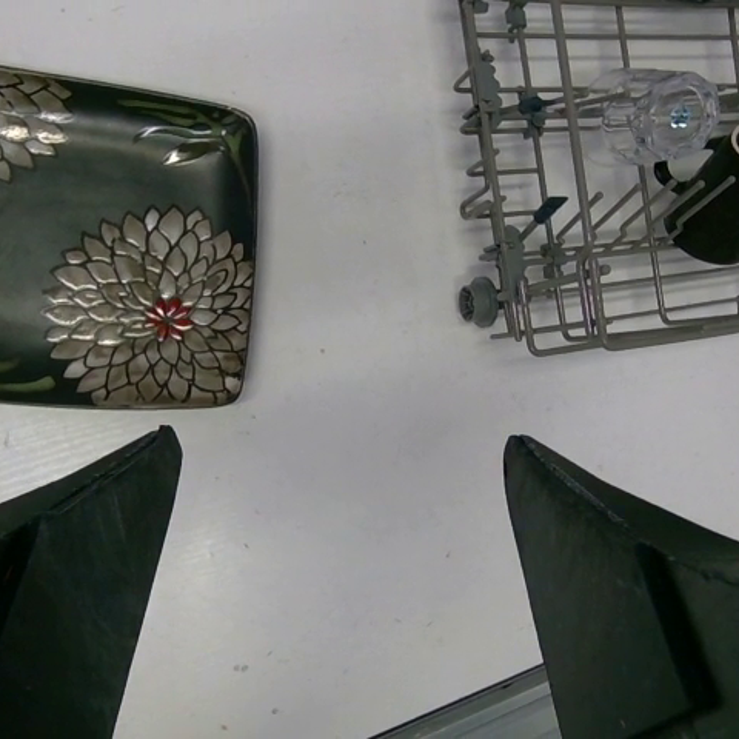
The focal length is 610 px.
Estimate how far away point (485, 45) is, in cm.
45.3
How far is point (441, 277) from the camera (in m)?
0.446
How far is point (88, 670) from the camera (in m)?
0.102
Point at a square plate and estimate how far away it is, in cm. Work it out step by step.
Position in the image: (74, 231)
Opposite edges: (66, 405), (91, 82)
Apparent size = √((91 − 66)² + (405 − 82)²) = 324 px
Actual size ≈ 19.4 cm
Depth = focal length × actual size ÷ apparent size = 610 × 19.4 ÷ 324 = 36.5 cm
